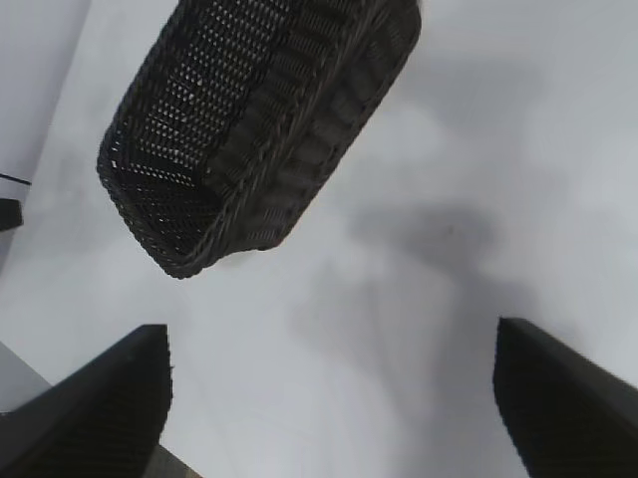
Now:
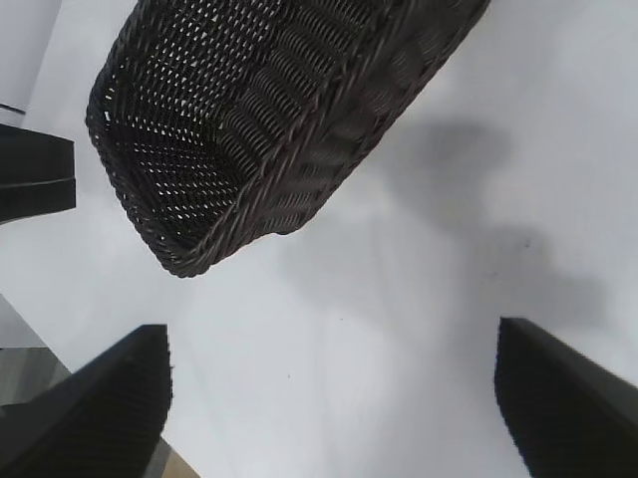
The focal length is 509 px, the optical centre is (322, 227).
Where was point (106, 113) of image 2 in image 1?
[113, 161]
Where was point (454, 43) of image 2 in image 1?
[384, 87]
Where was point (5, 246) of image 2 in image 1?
[14, 301]
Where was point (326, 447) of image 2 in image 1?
[308, 421]
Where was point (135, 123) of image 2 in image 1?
[137, 170]
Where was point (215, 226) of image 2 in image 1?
[207, 233]
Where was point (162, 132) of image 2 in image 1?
[160, 176]
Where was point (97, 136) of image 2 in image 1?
[106, 180]
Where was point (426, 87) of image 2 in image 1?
[367, 123]
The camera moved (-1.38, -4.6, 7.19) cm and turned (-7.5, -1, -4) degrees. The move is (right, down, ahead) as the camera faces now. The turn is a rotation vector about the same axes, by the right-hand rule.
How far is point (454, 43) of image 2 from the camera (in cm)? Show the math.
Match in image 1: (384, 87)
Lens distortion: small
Without the rotation = (384, 87) rotated by (7.5, 1, 4) degrees = (409, 17)
Shift in x = 409 - 454 = -45 px
Pixels from centre = 409 - 322 = 87 px
Depth = (focal length * move right - pixels from centre * move ahead) / shift = (509 * (-1.38) - 87 * 7.19) / (-45) = (-702.42 - 625.53) / (-45) = -1327.95 / (-45) = 29.5 cm
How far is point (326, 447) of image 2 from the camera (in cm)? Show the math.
Match in image 1: (308, 421)
Lens distortion: small
Without the rotation = (308, 421) rotated by (7.5, 1, 4) degrees = (307, 347)
Shift in y = 347 - 447 = -100 px
Pixels from centre = 347 - 227 = 120 px
Depth = (focal length * move down - pixels from centre * move ahead) / shift = (509 * (-4.6) - 120 * 7.19) / (-100) = (-2341.4 - 862.8) / (-100) = -3204.2 / (-100) = 32.0 cm
